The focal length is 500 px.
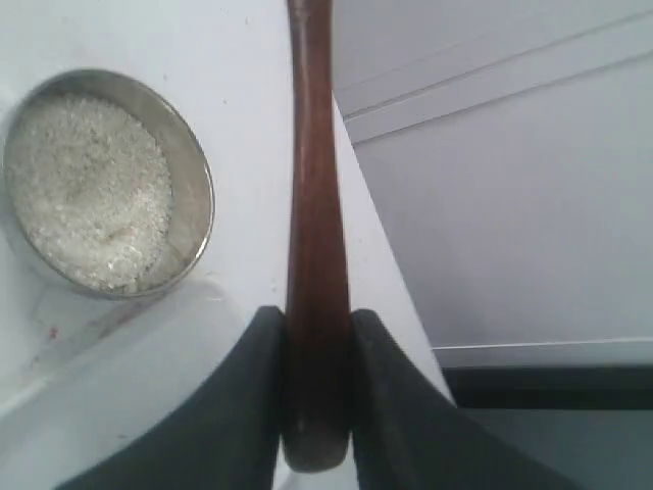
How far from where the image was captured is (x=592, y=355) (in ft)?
3.583

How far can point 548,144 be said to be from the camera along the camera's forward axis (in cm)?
97.3

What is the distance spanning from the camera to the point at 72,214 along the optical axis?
1.052 ft

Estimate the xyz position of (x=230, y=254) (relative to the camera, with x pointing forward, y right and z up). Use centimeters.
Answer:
(46.0, -8.7, -3.0)

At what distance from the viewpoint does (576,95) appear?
0.919 m

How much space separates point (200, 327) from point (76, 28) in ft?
0.830

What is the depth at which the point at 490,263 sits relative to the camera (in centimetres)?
112.7

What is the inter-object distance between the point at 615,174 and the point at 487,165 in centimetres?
23.0

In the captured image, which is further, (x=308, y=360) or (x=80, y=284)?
(x=80, y=284)

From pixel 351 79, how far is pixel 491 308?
613 mm

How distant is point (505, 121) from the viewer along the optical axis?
3.268ft

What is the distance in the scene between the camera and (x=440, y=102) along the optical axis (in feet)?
3.422

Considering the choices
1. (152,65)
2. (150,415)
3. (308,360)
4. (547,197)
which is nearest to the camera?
(308,360)

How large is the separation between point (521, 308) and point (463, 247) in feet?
0.609

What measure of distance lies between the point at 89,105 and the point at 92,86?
0.013 m

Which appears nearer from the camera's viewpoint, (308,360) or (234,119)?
(308,360)

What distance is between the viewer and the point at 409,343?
675 millimetres

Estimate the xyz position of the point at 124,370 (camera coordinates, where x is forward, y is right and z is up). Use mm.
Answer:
(357, -141, -104)

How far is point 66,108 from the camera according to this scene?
0.320 metres

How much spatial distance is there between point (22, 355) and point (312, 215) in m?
0.284

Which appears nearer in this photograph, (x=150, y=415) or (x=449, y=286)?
(x=150, y=415)

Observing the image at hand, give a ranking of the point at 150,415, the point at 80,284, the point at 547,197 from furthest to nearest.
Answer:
1. the point at 547,197
2. the point at 150,415
3. the point at 80,284

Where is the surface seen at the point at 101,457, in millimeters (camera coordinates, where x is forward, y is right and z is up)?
(329, -145, -153)
